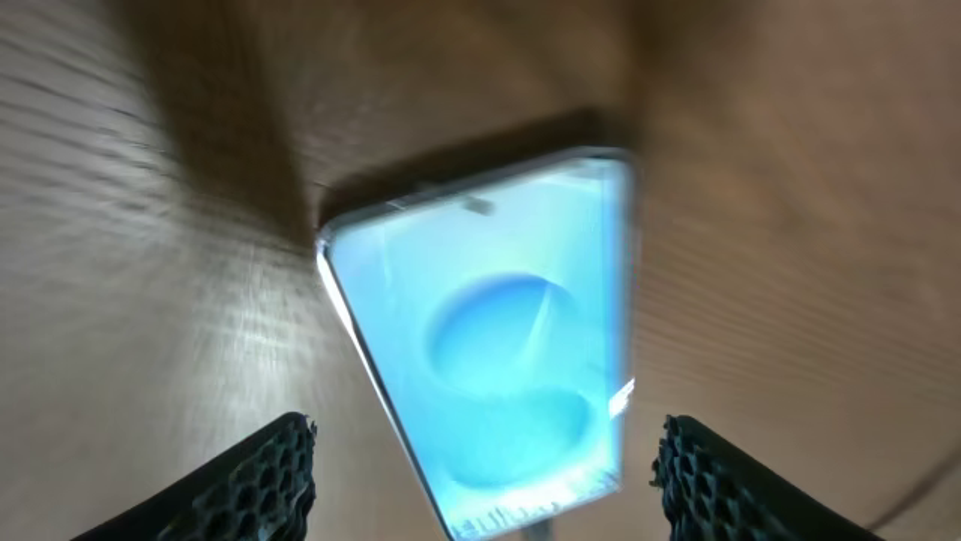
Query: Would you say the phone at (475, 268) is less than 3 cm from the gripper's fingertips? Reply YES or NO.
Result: NO
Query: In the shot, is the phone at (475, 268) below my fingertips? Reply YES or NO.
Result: NO
